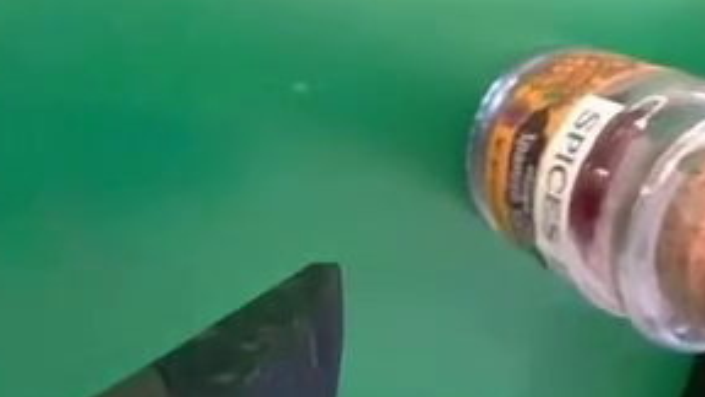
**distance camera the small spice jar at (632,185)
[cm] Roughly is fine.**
11 cm

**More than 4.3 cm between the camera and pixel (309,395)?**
yes

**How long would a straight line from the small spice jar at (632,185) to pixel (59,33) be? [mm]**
87 mm

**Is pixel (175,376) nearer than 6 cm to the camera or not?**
no

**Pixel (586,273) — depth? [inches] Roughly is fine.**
5 in

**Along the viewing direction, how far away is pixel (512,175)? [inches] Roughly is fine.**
5 in

